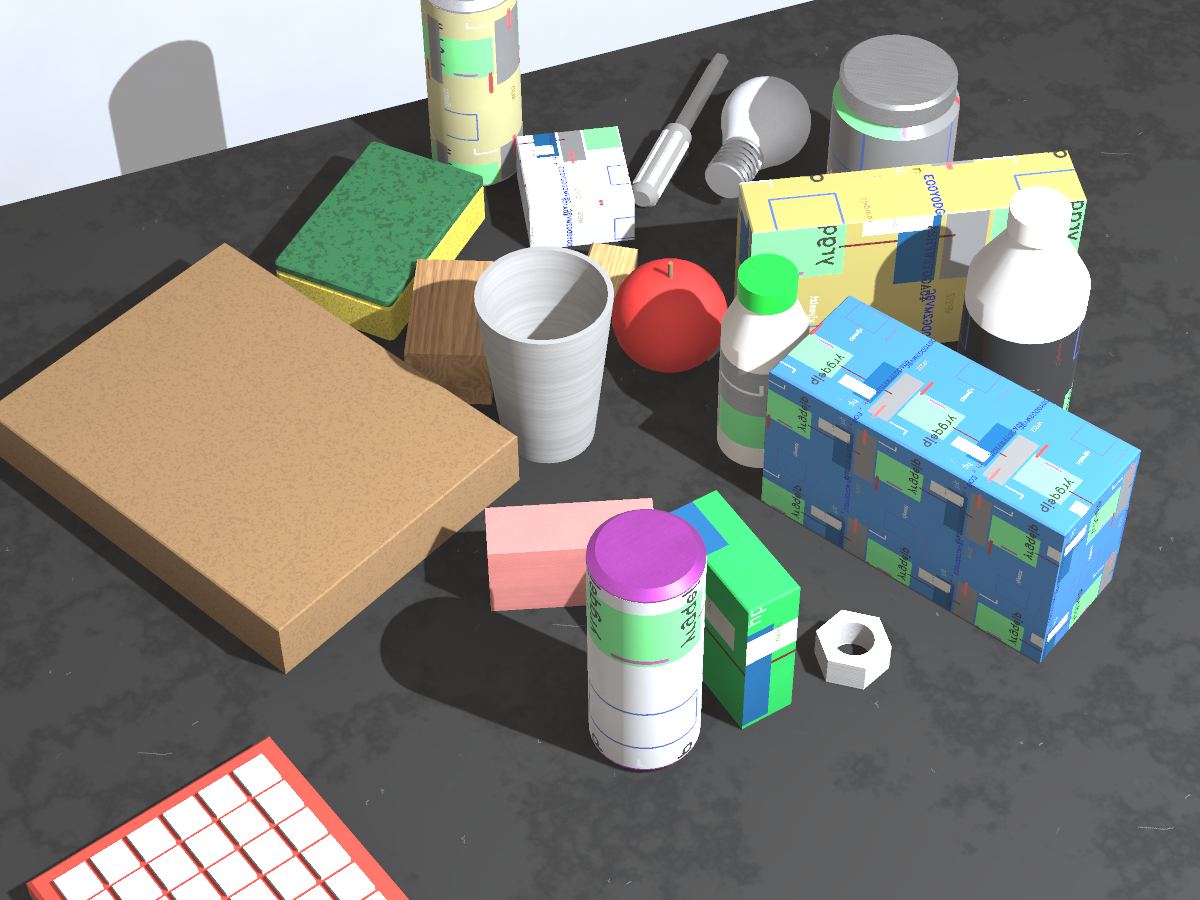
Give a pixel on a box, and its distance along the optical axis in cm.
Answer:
(946, 476), 119.8 cm

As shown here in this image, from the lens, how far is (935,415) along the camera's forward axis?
121.7 cm

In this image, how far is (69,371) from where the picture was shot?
132.7 centimetres

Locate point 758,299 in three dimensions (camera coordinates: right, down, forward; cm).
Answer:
(7.7, -7.4, 124.6)

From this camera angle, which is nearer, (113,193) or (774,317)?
(774,317)

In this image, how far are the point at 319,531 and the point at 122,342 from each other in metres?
0.173

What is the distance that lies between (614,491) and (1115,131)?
0.407 metres

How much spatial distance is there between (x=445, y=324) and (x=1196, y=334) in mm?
409

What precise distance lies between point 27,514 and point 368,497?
7.22 inches

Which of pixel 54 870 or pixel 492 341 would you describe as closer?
pixel 54 870

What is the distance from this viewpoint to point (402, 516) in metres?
1.259

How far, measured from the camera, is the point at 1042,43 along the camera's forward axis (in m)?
1.556

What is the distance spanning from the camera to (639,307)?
1336 mm

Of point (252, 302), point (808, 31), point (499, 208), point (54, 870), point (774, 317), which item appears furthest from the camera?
point (808, 31)

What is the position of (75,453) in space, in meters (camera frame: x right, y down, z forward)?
(-0.265, 0.002, 1.289)

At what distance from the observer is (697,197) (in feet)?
4.806

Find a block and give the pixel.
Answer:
(448,328)

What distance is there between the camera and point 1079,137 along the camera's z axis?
149.7 cm

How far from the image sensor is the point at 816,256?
132.3 cm
